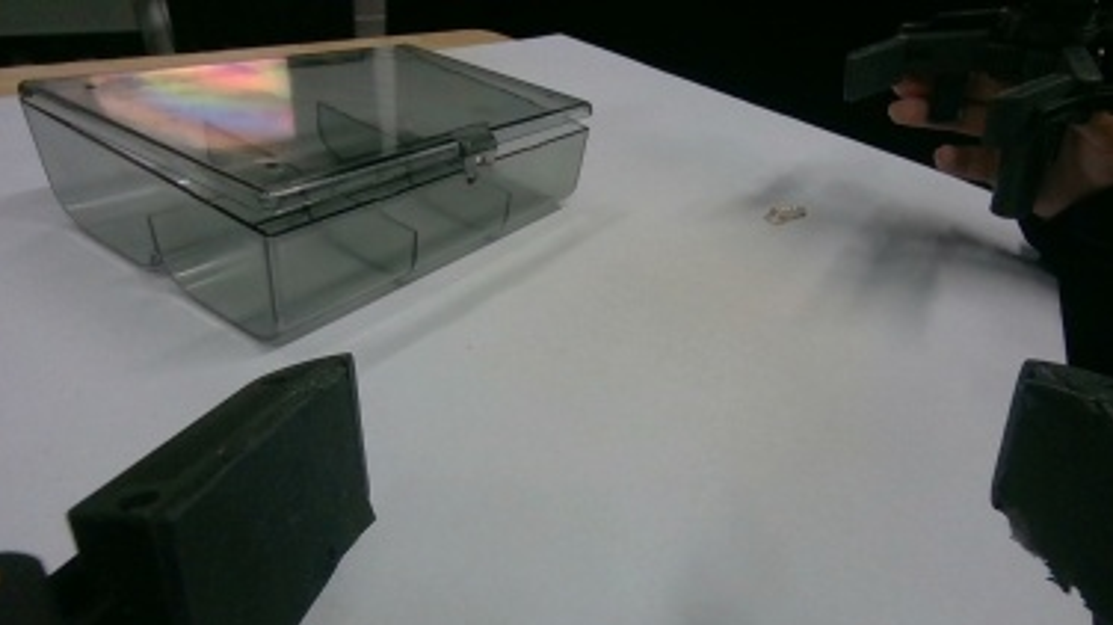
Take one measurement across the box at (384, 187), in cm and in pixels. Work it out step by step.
Actual size ≈ 21.0 cm
Opposite edges: (73, 218), (579, 168)
Size in pixels = √((579 − 73)² + (218 − 168)²) = 508 px
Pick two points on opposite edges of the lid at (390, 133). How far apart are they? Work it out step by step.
Actual size ≈ 18.9 cm
Opposite edges: (132, 158), (588, 114)
Size in pixels = √((588 − 132)² + (158 − 114)²) = 458 px
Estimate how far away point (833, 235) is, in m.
0.400
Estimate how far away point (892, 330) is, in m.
0.316
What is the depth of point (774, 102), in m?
0.703
